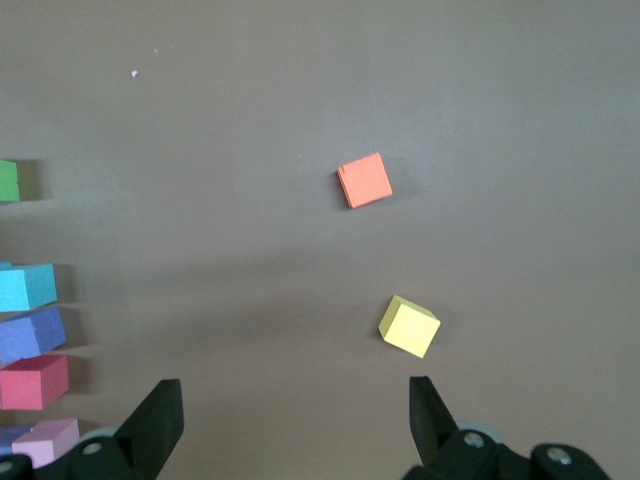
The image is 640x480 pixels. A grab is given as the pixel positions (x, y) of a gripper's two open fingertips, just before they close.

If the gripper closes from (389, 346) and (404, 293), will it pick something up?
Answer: Yes

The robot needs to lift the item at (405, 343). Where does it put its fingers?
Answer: [[396, 349], [420, 299]]

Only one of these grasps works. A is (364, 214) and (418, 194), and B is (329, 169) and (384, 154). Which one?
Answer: B

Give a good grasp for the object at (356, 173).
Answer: [[337, 190], [389, 172]]

